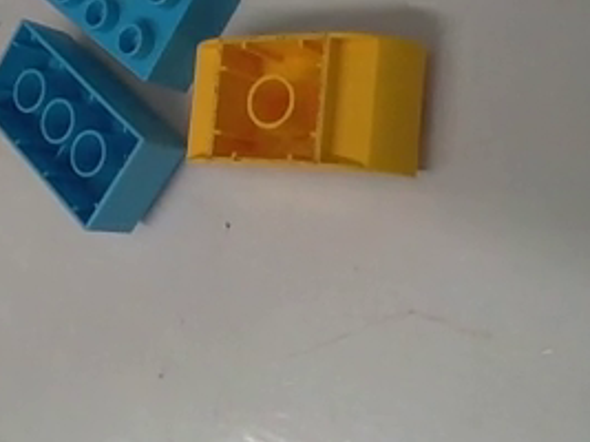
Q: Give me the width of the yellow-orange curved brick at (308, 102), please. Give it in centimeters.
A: 3.1 centimeters or so.
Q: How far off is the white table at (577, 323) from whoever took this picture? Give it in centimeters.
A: That's 18.6 centimeters.
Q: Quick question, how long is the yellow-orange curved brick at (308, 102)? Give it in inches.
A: Best guess, 2.3 inches.
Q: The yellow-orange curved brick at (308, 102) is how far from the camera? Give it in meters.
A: 0.208 meters.
